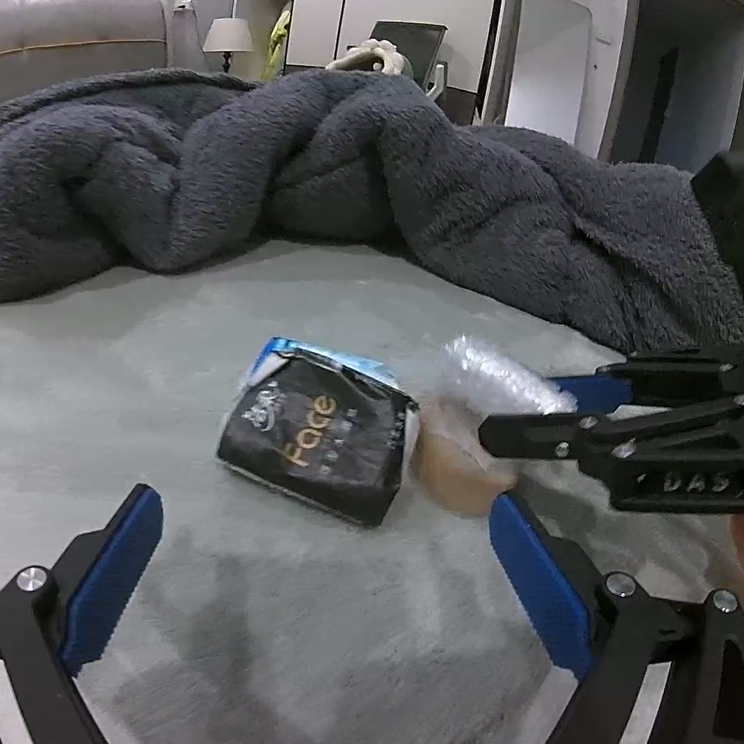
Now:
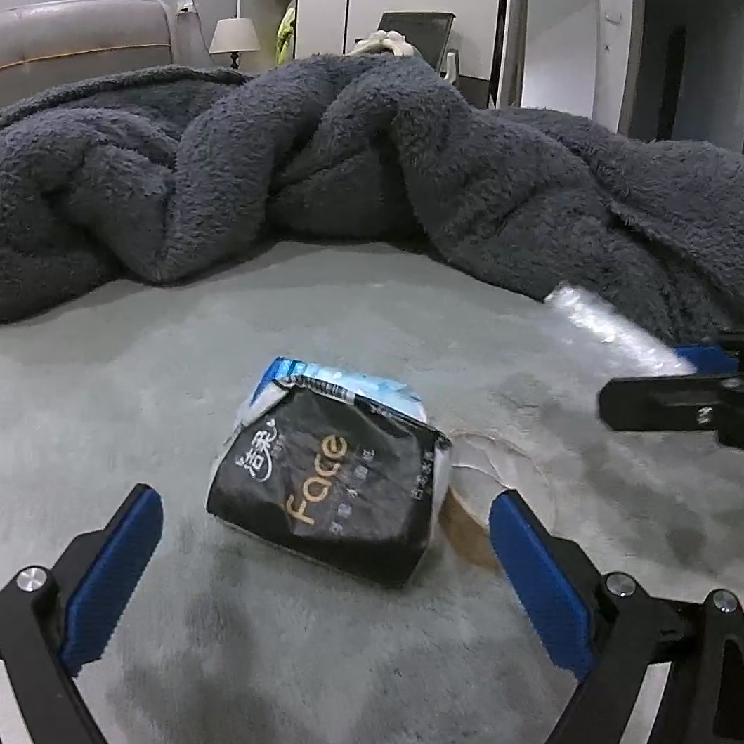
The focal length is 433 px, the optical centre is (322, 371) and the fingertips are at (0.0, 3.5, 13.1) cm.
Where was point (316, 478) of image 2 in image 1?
[309, 429]
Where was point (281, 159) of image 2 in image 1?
[278, 164]
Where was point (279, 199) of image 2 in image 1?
[274, 200]
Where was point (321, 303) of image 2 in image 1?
[311, 296]
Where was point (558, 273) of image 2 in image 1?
[523, 279]
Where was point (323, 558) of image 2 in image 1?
[313, 496]
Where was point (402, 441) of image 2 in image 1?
[380, 403]
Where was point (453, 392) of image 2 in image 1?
[427, 377]
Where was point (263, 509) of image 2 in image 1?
[264, 454]
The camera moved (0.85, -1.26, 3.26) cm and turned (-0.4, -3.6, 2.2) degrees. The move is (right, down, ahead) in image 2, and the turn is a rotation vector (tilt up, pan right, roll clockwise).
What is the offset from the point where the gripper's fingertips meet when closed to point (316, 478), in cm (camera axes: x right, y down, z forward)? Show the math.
In image 1: (309, 429)
Lens distortion: small
Without the rotation = (309, 429) rotated by (0.4, 3.6, -2.2) degrees = (338, 426)
Shift in y = 426 − 478 = -52 px
Pixels from centre = 426 − 371 = 55 px
Depth = (focal length × move down − pixels from centre × move ahead) / shift = (433 × (-1.26) − 55 × 3.26) / (-52) = (-545.58 − 179.3) / (-52) = -724.88 / (-52) = 13.9 cm
Right of the camera = (x − centre x) × depth / focal length = (316 − 322) × 13.9 / 433 = -0.2 cm
Down from the camera = (y − centre y) × depth / focal length = (478 − 371) × 13.9 / 433 = 3.4 cm
Offset = (right, down, depth) − fingertips = (-0.2, 3.4, 13.9) − (0.0, 3.5, 13.1) = (-0.2, -0.1, 0.8) cm
Between the fingers? maybe
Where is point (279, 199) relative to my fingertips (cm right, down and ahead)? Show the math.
In image 1: (274, 200)
Lens distortion: too large to triangulate
Estimated depth ≈ 32.4 cm
Right of the camera ≈ -3.4 cm
Down from the camera ≈ -13.7 cm
Offset = (right, down, depth) − fingertips = (-3.4, -13.7, 32.4) − (0.0, 3.5, 13.1) = (-3.4, -17.2, 19.3) cm
Between the fingers? no
